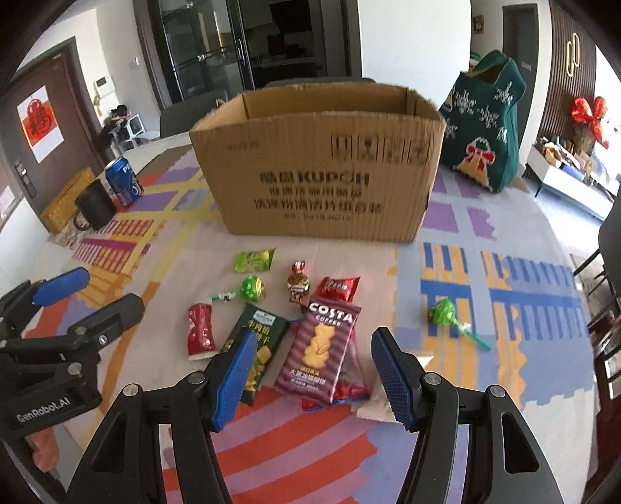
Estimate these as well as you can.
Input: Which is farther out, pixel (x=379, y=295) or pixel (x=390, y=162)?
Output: pixel (x=379, y=295)
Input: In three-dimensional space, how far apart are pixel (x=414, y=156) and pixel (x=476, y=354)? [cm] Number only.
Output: 18.7
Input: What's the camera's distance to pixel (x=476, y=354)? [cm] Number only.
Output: 17.5
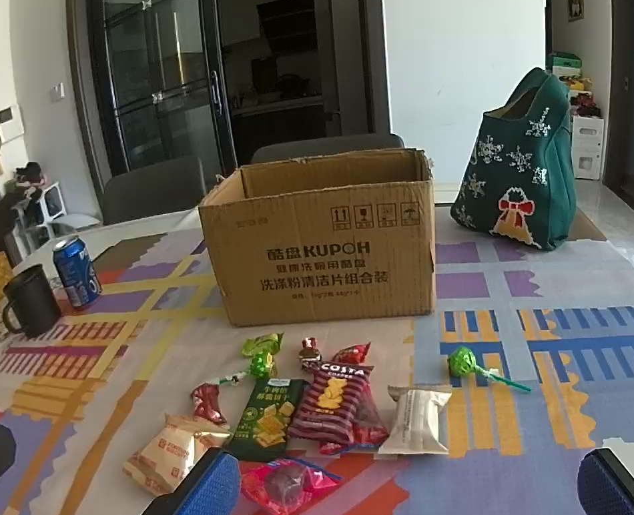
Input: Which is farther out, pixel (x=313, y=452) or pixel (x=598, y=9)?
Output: pixel (x=598, y=9)
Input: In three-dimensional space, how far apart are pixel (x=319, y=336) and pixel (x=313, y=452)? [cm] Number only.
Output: 15.0
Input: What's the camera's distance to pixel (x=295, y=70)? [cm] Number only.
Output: 361.3
